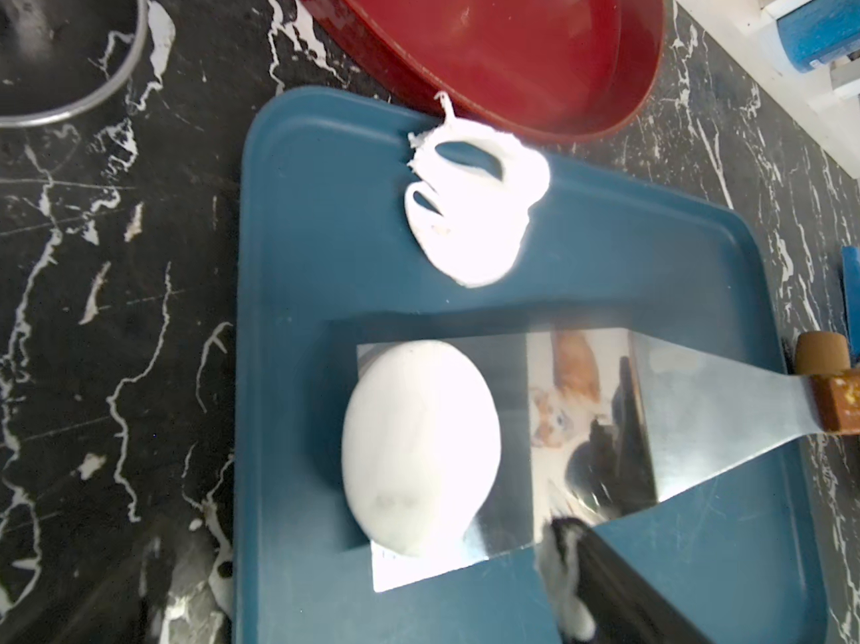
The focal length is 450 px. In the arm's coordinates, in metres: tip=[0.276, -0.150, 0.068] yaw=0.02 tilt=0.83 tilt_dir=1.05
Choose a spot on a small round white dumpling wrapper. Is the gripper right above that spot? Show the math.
Small round white dumpling wrapper: at (423, 425)
Going straight down, the gripper lands at: (274, 491)
Gap right in the image ~ 0.030 m
Gap up in the image ~ 0.021 m
Image right, in the arm's axes = (cos(yaw), sin(yaw)) = (cos(0.02), sin(0.02)) = (1.000, 0.020)
Image up, in the arm's axes = (-sin(yaw), cos(yaw)) = (-0.020, 1.000)
Move = gap right * image right + gap up * image up = 0.030 * (1.000, 0.020) + 0.021 * (-0.020, 1.000) = (0.030, 0.022) m
New position = tip + move = (0.276, -0.150) + (0.030, 0.022) = (0.306, -0.128) m
Length of the move = sqrt(0.030**2 + 0.022**2) = 0.037 m
Lined up (within 0.02 m)? 0.037 >= 0.02, so no
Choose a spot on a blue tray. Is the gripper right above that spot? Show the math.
Blue tray: at (636, 253)
Going straight down, the gripper lands at: (274, 491)
Gap right in the image ~ 0.217 m
Gap up in the image ~ 0.106 m
Image right, in the arm's axes = (cos(yaw), sin(yaw)) = (cos(0.02), sin(0.02)) = (1.000, 0.020)
Image up, in the arm's axes = (-sin(yaw), cos(yaw)) = (-0.020, 1.000)
Move = gap right * image right + gap up * image up = 0.217 * (1.000, 0.020) + 0.106 * (-0.020, 1.000) = (0.215, 0.110) m
New position = tip + move = (0.276, -0.150) + (0.215, 0.110) = (0.491, -0.040) m
Length of the move = sqrt(0.215**2 + 0.110**2) = 0.242 m
Lined up (within 0.02 m)? 0.242 >= 0.02, so no
